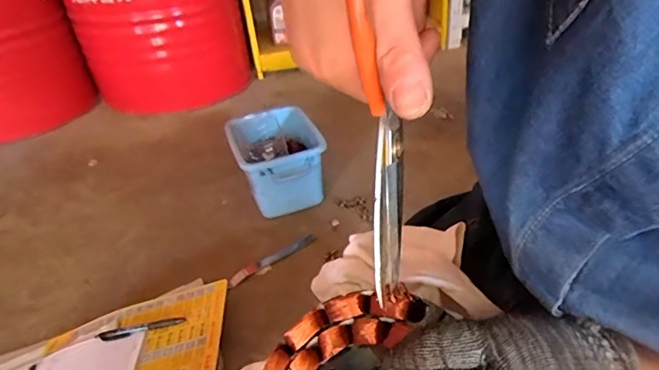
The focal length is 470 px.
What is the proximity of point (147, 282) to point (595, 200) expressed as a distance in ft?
2.945

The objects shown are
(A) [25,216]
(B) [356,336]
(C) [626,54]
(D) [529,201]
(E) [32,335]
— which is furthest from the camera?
(A) [25,216]

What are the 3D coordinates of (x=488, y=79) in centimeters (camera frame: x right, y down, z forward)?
(8.3, -5.5, 24.4)

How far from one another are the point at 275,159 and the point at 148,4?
0.735 m

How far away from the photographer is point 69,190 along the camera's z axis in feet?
4.134

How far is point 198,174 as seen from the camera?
1.296 metres

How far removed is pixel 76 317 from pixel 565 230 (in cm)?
91.7

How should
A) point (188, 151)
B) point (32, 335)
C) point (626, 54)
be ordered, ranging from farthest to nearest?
point (188, 151)
point (32, 335)
point (626, 54)

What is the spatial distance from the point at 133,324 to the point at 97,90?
129.3 cm

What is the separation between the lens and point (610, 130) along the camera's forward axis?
16.3 cm

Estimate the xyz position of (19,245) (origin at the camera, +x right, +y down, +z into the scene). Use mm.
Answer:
(-681, 134, 1076)

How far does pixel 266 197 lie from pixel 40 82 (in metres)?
0.946

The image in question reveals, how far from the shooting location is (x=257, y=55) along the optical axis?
1.747m

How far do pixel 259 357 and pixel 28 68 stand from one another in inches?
47.16

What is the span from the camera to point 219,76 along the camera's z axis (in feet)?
5.794

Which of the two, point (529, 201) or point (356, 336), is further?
point (356, 336)

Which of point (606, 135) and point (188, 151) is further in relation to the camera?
point (188, 151)

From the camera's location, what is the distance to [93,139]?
4.737 feet

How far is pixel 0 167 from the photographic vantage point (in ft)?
4.565

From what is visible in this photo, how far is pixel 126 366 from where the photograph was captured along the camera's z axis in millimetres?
658

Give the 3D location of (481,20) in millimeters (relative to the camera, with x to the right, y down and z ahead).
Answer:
(76, -82, 235)

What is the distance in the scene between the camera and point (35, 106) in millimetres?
1545

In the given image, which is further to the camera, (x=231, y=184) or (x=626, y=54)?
(x=231, y=184)
